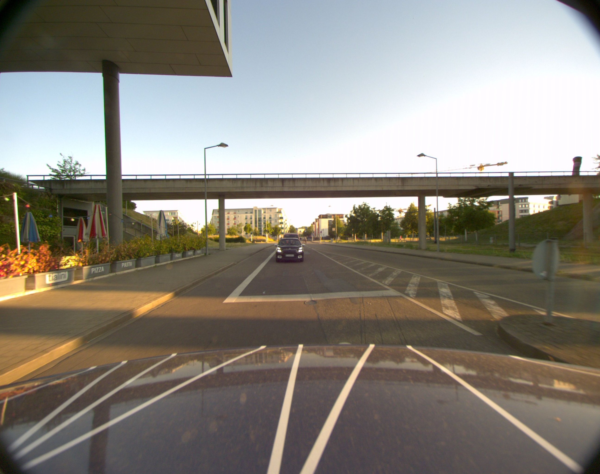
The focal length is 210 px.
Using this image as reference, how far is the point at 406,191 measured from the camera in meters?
20.5

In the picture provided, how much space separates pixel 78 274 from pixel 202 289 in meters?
3.88

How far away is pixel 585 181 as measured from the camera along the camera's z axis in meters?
21.2

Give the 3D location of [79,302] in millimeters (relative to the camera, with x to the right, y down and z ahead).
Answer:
(-5557, 1582, 5286)

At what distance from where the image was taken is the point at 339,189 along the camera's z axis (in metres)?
20.0

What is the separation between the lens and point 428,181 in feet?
66.8

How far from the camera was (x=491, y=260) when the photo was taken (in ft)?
42.4

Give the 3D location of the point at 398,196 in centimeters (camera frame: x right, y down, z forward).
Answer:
(1006, -449, 2191)

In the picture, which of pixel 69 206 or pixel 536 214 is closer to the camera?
pixel 69 206

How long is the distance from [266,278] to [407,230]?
2307 inches

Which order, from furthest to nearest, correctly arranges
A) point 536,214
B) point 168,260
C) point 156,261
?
point 536,214 > point 168,260 > point 156,261

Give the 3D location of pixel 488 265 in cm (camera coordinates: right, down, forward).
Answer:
(980, 138, 1101)

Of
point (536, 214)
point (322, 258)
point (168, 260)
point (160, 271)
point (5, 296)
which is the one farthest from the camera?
point (536, 214)

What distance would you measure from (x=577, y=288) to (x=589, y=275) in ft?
8.41

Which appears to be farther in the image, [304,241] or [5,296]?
[304,241]

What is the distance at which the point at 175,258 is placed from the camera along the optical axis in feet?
40.2

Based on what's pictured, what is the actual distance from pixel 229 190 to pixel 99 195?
1173cm

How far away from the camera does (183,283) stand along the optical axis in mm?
7237

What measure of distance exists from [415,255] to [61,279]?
19.3 metres

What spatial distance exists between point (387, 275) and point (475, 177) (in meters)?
19.5

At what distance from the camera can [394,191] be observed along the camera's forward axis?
20.5 meters

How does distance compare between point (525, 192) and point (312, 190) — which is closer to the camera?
point (312, 190)

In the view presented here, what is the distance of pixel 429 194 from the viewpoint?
74.3 feet
